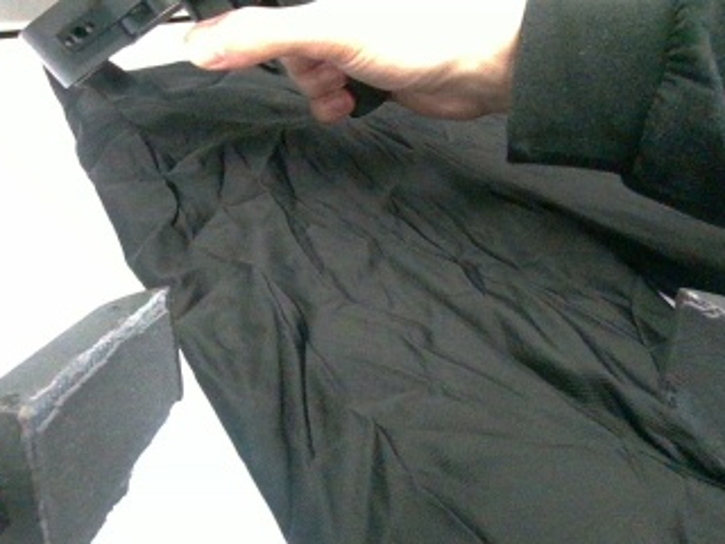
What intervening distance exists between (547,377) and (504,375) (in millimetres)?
19

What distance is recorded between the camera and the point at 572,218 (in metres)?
0.279

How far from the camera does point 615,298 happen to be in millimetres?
233

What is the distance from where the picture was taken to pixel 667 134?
0.206m

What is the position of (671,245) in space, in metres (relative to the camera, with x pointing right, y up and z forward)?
(0.179, 0.015, 0.277)

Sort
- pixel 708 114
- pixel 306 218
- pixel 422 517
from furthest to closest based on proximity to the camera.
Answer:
pixel 306 218 → pixel 708 114 → pixel 422 517

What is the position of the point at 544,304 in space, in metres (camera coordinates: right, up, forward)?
(0.085, -0.015, 0.225)

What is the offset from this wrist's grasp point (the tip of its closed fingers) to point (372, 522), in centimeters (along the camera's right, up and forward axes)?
(-1.0, -6.7, 3.2)

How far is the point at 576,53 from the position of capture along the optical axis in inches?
8.12

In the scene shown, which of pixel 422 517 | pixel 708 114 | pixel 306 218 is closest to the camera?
pixel 422 517

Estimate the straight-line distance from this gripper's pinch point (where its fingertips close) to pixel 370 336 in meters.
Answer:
0.088

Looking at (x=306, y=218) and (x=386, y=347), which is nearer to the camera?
(x=386, y=347)

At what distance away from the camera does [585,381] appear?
0.194 metres

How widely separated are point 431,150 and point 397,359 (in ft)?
0.549

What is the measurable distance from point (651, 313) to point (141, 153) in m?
0.258

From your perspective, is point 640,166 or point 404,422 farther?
point 640,166

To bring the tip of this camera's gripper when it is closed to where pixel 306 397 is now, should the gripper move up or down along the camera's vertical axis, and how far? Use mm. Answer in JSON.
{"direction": "down", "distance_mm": 36}

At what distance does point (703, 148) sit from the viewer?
7.96 inches

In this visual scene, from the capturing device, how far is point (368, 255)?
235 mm

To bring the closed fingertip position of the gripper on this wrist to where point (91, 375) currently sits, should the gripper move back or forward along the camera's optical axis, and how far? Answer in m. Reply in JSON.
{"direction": "back", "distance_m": 0.053}

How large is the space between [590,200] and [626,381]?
14.4 cm

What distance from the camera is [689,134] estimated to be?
0.202 meters

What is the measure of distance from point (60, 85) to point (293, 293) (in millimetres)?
224

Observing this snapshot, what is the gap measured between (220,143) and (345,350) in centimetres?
15.2

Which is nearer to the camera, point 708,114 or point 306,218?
point 708,114

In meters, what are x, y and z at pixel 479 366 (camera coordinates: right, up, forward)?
(0.047, -0.038, 0.197)

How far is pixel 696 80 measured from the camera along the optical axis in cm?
19.3
